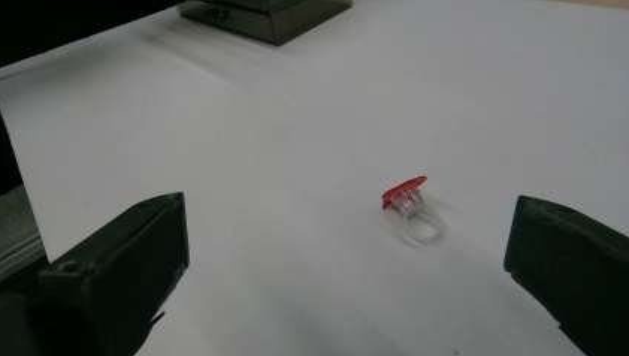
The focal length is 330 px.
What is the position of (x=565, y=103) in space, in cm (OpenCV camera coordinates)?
(17.2, -5.1, 22.1)

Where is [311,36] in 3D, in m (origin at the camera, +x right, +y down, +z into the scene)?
(-0.003, -0.160, 0.367)

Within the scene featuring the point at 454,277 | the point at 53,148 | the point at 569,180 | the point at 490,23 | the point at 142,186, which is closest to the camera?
the point at 454,277

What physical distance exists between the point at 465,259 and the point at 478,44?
22.7cm

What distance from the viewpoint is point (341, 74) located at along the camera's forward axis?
0.980 feet

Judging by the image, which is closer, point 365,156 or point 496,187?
point 496,187

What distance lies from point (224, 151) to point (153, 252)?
0.591ft

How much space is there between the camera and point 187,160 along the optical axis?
0.246m

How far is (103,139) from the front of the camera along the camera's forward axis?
0.286 m

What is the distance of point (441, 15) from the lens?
0.354 metres

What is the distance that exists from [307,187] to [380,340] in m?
0.099

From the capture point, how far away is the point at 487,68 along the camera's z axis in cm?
26.7

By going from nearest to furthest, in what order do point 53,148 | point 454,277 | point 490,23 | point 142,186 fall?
point 454,277 < point 142,186 < point 53,148 < point 490,23

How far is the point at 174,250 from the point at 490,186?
0.562 ft

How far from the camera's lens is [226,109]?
287 mm

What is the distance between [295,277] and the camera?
16.6 centimetres

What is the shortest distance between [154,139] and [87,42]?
33.6 centimetres

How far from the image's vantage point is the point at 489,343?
132mm

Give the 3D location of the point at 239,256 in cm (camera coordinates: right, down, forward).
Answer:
(-4.1, 4.4, 18.0)

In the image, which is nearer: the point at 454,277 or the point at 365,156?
the point at 454,277

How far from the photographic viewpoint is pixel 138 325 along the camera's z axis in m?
0.068

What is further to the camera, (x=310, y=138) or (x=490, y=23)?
(x=490, y=23)

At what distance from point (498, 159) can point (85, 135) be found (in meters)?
0.338
